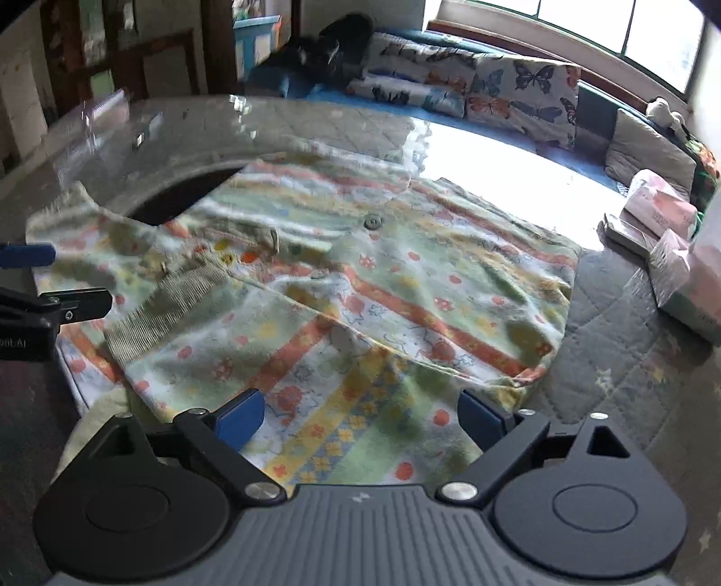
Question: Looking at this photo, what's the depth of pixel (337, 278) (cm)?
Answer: 21.4 centimetres

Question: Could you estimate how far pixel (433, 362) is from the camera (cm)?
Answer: 18.7 centimetres

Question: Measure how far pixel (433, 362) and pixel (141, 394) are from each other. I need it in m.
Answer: 0.164 metres

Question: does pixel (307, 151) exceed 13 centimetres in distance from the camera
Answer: yes

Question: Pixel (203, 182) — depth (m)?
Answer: 0.307 metres

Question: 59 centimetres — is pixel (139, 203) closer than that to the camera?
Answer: yes

